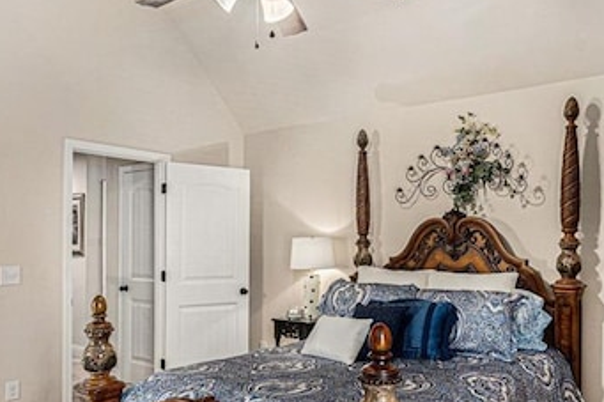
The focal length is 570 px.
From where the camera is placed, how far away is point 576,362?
3379 mm

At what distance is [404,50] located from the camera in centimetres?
411

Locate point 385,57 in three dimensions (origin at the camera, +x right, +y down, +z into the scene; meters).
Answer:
(0.63, -1.05, 4.26)

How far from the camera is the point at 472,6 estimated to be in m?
3.56

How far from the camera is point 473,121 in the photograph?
13.5 feet

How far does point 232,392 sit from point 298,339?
7.53 feet

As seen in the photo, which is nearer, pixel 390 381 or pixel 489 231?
pixel 390 381

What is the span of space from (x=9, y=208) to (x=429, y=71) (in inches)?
121

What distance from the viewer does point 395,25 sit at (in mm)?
3968

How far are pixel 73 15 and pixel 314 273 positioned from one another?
2.70 meters

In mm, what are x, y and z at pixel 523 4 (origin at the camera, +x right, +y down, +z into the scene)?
(1339, -1176, 3406)

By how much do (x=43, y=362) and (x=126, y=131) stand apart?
1.87 metres

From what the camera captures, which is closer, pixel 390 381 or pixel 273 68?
pixel 390 381

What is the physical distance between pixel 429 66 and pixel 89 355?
2.89m

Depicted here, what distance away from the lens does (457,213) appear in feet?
13.4

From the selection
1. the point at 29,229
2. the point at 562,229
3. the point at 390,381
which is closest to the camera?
the point at 390,381

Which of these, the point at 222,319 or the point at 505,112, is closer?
the point at 505,112

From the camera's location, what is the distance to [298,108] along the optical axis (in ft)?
17.0

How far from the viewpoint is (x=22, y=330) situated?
4179mm

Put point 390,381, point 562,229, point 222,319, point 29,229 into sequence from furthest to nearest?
point 222,319 > point 29,229 > point 562,229 > point 390,381

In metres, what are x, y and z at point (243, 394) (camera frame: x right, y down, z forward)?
(-0.24, 0.82, 2.40)

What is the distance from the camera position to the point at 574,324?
339cm

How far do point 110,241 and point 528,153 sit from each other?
13.6 ft
